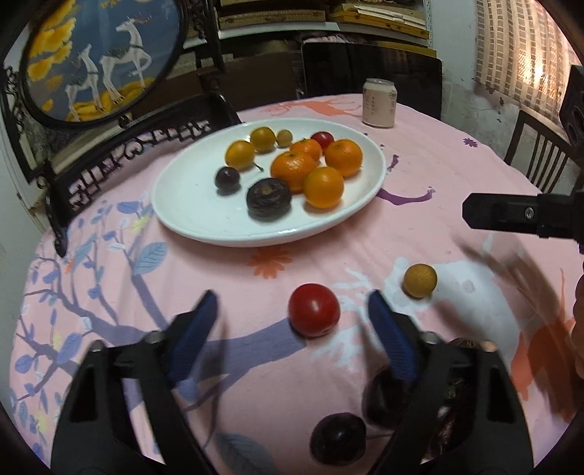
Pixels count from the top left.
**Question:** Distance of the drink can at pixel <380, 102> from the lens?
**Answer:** ~12.8 in

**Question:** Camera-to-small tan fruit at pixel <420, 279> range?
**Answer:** ~5.1 in

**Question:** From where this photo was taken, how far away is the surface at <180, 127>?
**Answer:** ~13.2 in

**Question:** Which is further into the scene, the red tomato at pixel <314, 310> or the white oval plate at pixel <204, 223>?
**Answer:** the white oval plate

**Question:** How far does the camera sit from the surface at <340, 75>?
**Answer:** ~34.7 in

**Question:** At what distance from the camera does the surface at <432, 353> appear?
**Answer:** ~2.4 in

